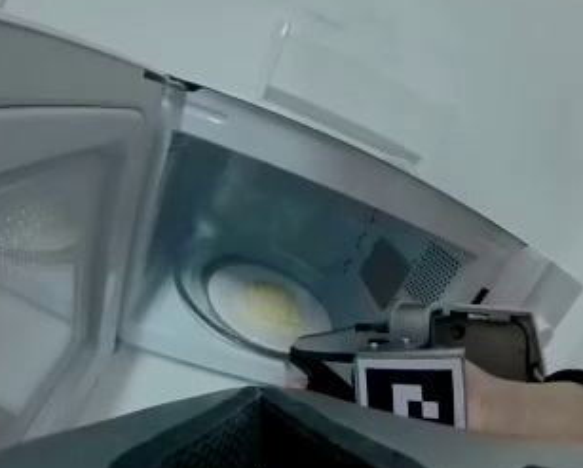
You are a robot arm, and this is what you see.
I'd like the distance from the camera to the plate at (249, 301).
The depth is 341 mm.

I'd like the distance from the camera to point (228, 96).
The depth is 168 mm.

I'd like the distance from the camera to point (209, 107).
The depth is 170 mm.

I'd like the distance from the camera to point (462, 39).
The depth is 462 mm.

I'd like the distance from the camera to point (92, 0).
The depth is 360 mm.

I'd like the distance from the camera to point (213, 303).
The depth is 309 mm.

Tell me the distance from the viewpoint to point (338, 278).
It's roughly 490 mm from the lens.

